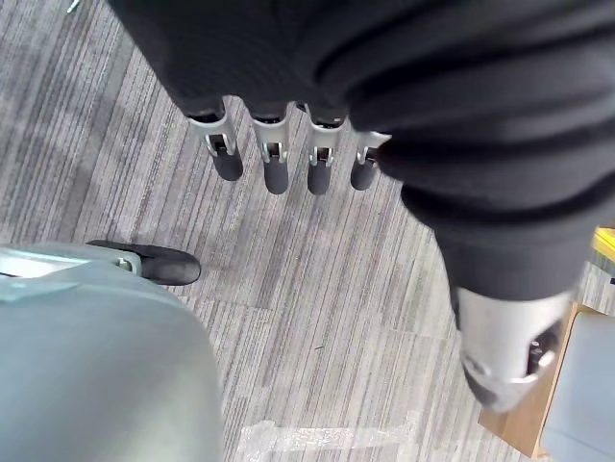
Q: Determine whether the surface at (528, 415) or the surface at (250, 354) is closer to the camera.
a. the surface at (250, 354) b. the surface at (528, 415)
A: a. the surface at (250, 354)
Q: 200 centimeters — is the surface at (422, 346) closer than that to the camera?
a. Yes b. No
A: a. Yes
Q: Checking: how far is the surface at (146, 128) from my camera right now?
a. 83.2 centimeters b. 51.2 centimeters
A: b. 51.2 centimeters
Q: The surface at (336, 313) is how far from the camera?
a. 70.9 centimeters b. 36.9 centimeters c. 10.0 centimeters d. 19.2 centimeters
A: a. 70.9 centimeters
Q: How far back from the lens is the surface at (206, 180)?
a. 56.1 centimeters b. 33.6 centimeters c. 93.5 centimeters
A: a. 56.1 centimeters
Q: Where along the depth axis is the surface at (81, 189), counting from the camera?
a. 26.5 centimeters b. 48.8 centimeters
A: b. 48.8 centimeters
